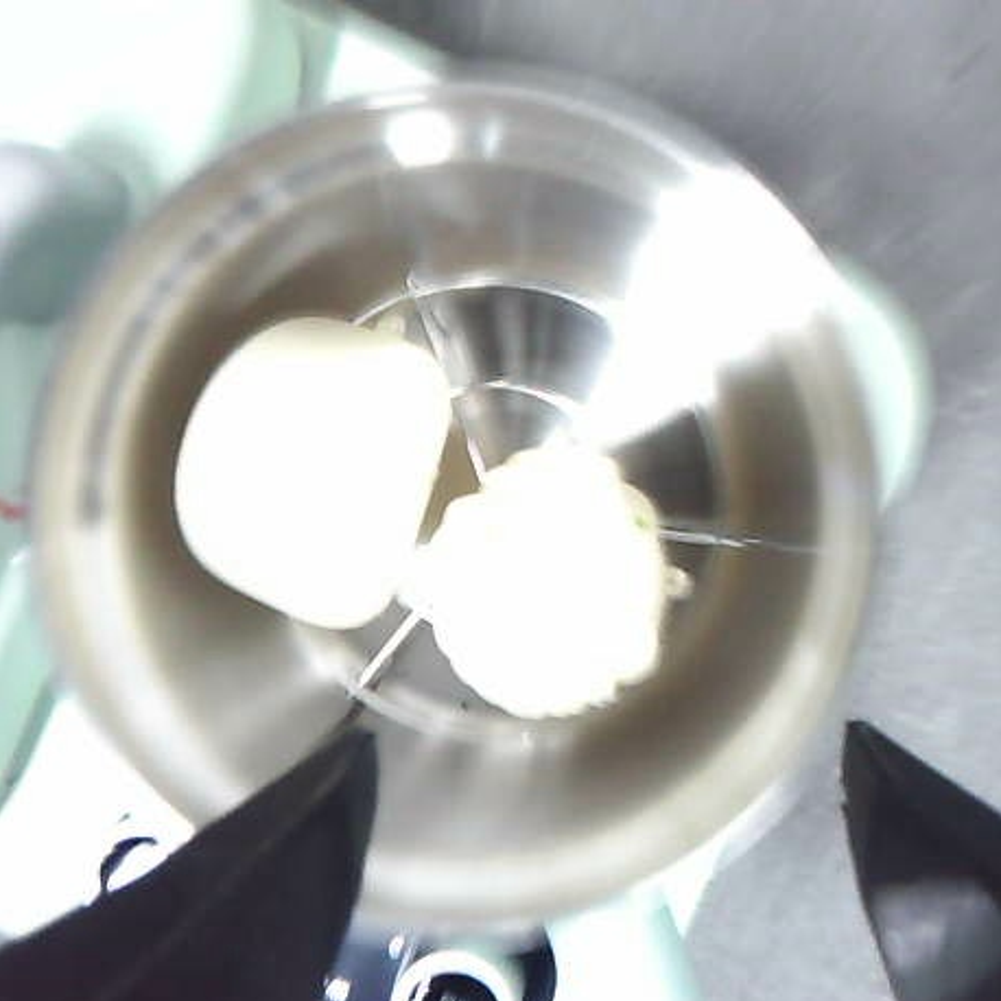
Could you tell me the width of the smooth bun @ 309,468, in centimetres? Round it.

5

Please give distance of the pleated bun @ 540,575 from the smooth bun @ 309,468. Give it in centimetres. Round it.

5

Where along the depth axis is the smooth bun @ 309,468, counting from the camera, in centimetres? Round it.

19

How far away from the viewer does the pleated bun @ 540,575 sit, in centimetres? Round it.

20

